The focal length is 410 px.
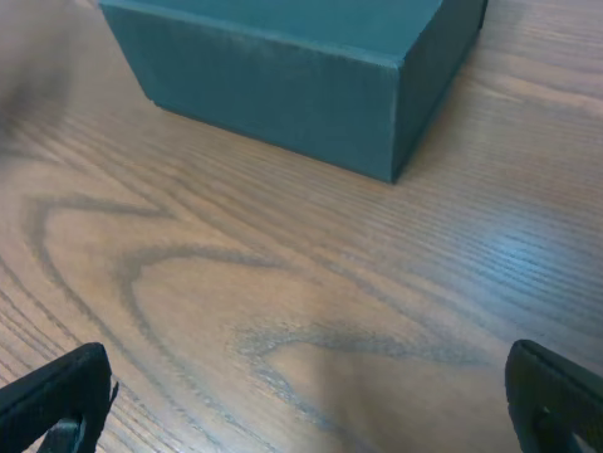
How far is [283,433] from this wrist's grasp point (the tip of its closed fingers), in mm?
105

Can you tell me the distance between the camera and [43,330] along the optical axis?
0.229 m

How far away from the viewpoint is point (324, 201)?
25.0 cm

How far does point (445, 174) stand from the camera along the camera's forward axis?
0.248m

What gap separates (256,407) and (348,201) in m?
0.125

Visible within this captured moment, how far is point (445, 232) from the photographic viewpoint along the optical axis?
226 millimetres

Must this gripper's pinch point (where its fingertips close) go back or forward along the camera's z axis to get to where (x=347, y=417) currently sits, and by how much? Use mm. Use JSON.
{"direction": "forward", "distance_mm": 87}

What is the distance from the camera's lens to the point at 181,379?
0.202 metres

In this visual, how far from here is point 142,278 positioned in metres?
0.238

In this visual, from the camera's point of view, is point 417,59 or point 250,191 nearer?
point 417,59

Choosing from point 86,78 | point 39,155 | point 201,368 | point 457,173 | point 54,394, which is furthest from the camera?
point 86,78

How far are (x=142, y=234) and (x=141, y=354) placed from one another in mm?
78

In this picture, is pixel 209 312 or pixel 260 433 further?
pixel 209 312

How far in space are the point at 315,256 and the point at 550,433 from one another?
0.158 metres

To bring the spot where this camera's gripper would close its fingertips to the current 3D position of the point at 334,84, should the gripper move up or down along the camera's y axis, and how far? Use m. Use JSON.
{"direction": "up", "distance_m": 0.105}

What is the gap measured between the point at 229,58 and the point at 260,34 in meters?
0.031

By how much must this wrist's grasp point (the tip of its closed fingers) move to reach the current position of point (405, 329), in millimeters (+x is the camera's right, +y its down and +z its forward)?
(51, 16, 105)

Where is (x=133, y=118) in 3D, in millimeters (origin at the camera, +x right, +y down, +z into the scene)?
(-133, -86, 323)

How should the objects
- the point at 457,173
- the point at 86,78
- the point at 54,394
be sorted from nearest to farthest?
the point at 54,394, the point at 457,173, the point at 86,78

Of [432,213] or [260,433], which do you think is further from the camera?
[432,213]

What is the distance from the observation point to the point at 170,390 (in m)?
0.200

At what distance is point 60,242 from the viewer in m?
0.263

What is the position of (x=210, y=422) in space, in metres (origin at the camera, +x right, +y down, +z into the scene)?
(-0.042, 0.091, 0.189)

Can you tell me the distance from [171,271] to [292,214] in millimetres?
78

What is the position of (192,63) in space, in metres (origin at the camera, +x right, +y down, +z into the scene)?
(-0.067, -0.101, 0.251)

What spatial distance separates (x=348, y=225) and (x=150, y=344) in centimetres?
12.6

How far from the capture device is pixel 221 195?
0.265 metres
